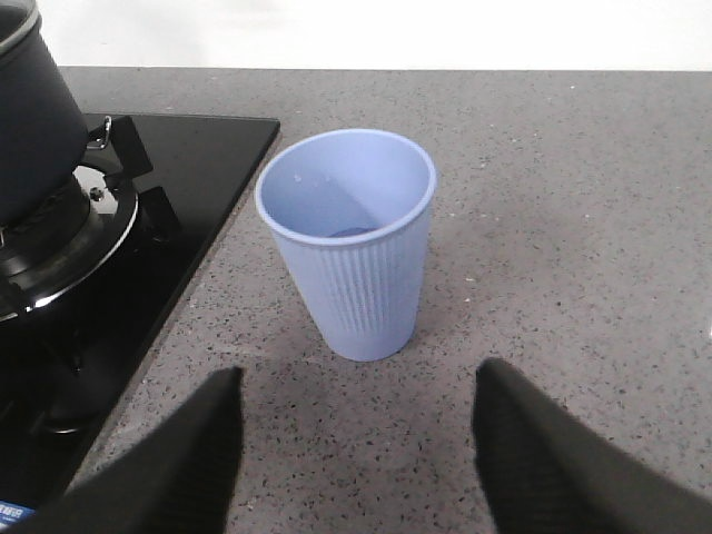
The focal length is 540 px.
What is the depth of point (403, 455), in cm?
26.3
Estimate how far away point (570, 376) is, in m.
0.283
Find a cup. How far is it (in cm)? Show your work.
Position in the image: (345, 197)
Edges: (324, 339), (354, 129)
Size in pixels = √((354 − 324)² + (339 − 129)²) = 212 px
Physical size ≈ 11.2 cm
Distance = focal length × physical size ÷ size in pixels = 540 × 11.2 ÷ 212 = 28.5 cm
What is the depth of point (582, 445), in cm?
8.0
